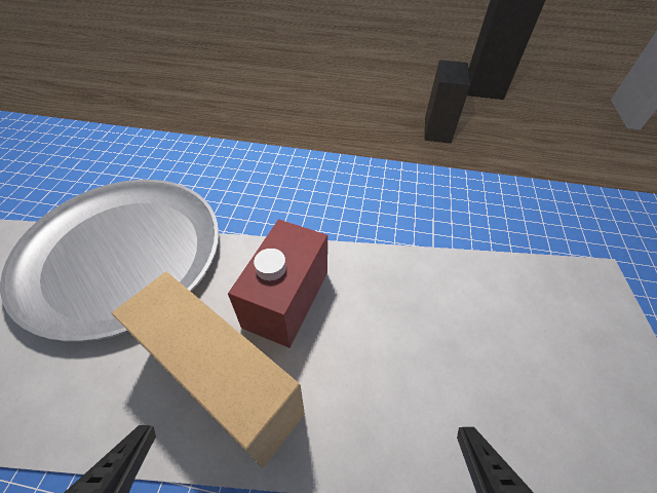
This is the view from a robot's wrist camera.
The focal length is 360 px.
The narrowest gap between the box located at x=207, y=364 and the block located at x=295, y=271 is 1.8 cm.
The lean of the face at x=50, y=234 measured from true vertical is 68 degrees.
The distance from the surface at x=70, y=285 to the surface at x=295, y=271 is 21.7 cm.
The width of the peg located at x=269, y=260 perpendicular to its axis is 2.3 cm.
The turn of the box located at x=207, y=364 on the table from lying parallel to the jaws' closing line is 38 degrees.
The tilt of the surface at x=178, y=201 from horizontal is 21 degrees.
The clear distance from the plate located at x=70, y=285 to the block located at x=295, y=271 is 5.1 cm.
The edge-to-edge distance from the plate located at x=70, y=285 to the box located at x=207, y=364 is 1.1 cm.
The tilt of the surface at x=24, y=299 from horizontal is 25 degrees.
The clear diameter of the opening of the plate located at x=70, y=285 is 18.2 cm.
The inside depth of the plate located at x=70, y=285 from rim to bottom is 1.3 cm.
